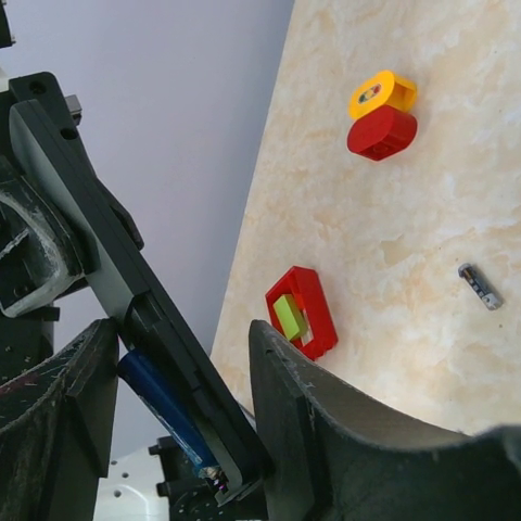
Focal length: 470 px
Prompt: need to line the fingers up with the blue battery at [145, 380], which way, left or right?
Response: left

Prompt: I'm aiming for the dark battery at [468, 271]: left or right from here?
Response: right

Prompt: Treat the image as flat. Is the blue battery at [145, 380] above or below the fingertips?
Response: below

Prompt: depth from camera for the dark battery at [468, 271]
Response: roughly 36.8 cm

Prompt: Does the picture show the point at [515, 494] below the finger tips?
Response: yes

